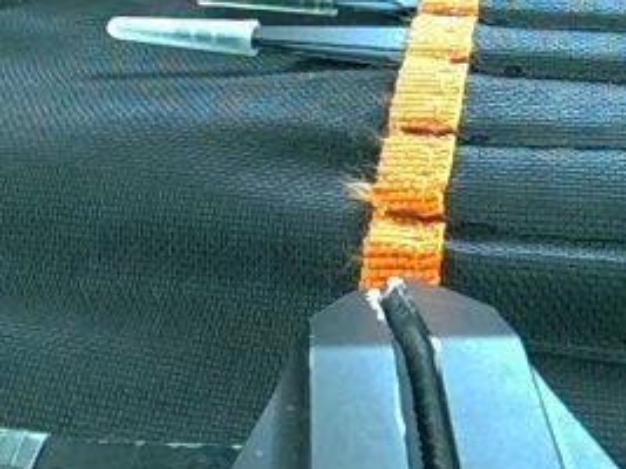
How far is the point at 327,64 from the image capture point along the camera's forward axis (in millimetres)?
154

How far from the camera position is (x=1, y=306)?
0.408 feet

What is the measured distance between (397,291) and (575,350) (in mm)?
27

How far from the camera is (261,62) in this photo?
15.5 cm

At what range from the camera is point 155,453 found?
0.342 ft

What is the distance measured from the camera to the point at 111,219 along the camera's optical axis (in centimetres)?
12.9

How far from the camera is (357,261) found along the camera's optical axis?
120 millimetres

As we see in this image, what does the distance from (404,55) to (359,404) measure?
0.095m

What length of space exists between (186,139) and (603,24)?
73 mm

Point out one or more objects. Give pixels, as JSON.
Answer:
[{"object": "orange band", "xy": [423, 71]}]

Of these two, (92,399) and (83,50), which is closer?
(92,399)

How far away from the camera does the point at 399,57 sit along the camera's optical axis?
0.506 feet

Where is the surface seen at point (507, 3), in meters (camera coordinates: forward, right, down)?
(0.159, 0.033, -0.039)

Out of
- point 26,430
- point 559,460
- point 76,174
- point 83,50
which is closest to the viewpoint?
point 559,460

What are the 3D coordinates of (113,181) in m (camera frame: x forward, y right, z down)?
(0.132, -0.029, -0.007)

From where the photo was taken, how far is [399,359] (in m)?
0.078

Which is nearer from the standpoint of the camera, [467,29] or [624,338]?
[624,338]

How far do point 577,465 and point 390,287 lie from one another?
0.131 feet
